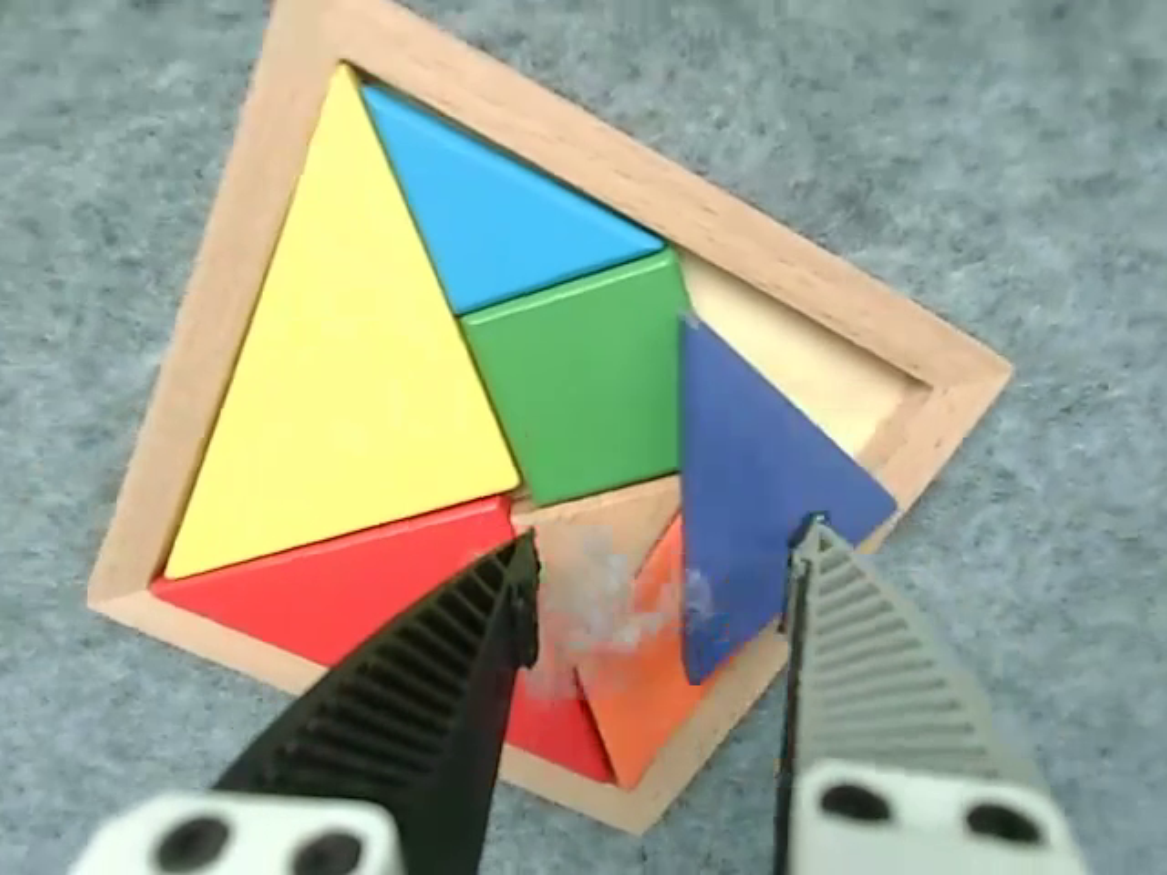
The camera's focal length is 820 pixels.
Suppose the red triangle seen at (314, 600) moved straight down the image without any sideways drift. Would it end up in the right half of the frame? no
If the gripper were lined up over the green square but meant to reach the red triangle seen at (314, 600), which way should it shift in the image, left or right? left
